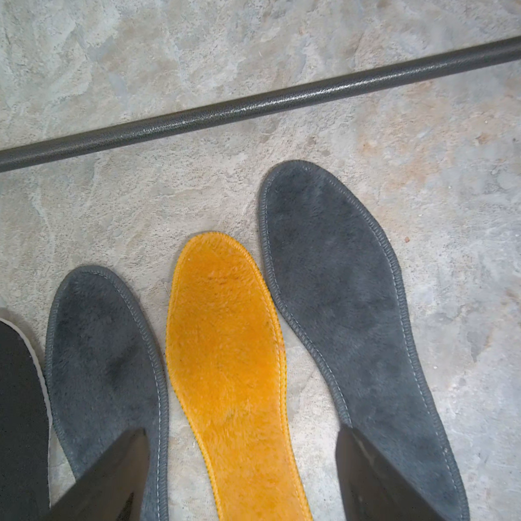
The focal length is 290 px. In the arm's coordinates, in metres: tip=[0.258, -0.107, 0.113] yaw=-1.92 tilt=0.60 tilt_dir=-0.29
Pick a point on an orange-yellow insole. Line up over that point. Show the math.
Orange-yellow insole: pixel (224, 342)
Where the gripper would land: (249, 373)
Error right in the image ≈ -0.018 m
Error up in the image ≈ 0.019 m
Image right, in the arm's axes = (cos(yaw), sin(yaw)) = (cos(-1.92), sin(-1.92)) = (-0.342, -0.940)
Image up, in the arm's axes = (-sin(yaw), cos(yaw)) = (0.940, -0.342)
Move = error right · image right + error up · image up = -0.018 · (-0.342, -0.940) + 0.019 · (0.940, -0.342) = (0.024, 0.010) m
New position = tip + move = (0.258, -0.107) + (0.024, 0.010) = (0.282, -0.097) m
Length of the move = √(0.024² + 0.010²) = 0.026 m
Lined up already (within 0.02 m)? 0.026 ≥ 0.02, so no
